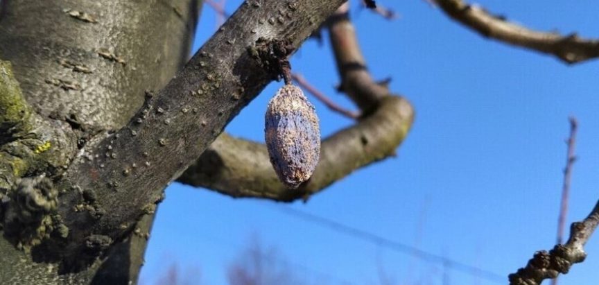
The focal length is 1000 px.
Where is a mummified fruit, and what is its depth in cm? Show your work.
Position in the image: (292, 136)
Opposite edges: (288, 84), (296, 187)
Span in the image = √((296 − 288)² + (187 − 84)²) = 103 px
Real span ≈ 3.4 cm
Depth = focal length × real span ÷ span in the image = 1000 × 3.4 ÷ 103 = 33.0 cm
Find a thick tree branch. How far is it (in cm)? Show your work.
Position in the image: (333, 164)
Opposite edges: (179, 181), (408, 129)
Span in the image = √((408 − 179)² + (181 − 129)²) = 235 px
Real span ≈ 12.7 cm
Depth = focal length × real span ÷ span in the image = 1000 × 12.7 ÷ 235 = 54.0 cm
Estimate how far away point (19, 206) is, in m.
0.351
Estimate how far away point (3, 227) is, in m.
0.358
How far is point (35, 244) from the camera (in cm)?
36.1
